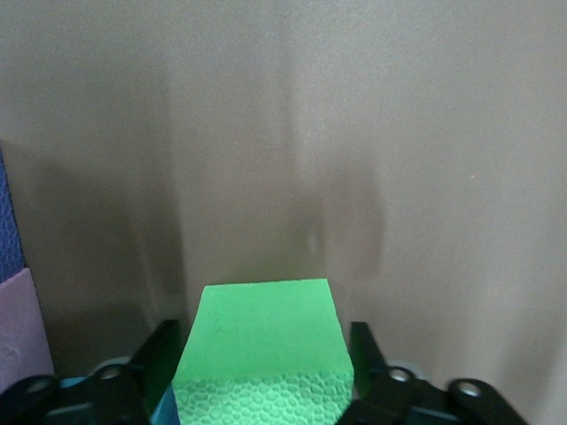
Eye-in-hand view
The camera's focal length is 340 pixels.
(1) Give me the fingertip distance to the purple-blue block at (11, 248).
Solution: 12.2 cm
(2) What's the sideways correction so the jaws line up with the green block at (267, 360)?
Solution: 0.4 cm right
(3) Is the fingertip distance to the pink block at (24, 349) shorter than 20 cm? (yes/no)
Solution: Yes
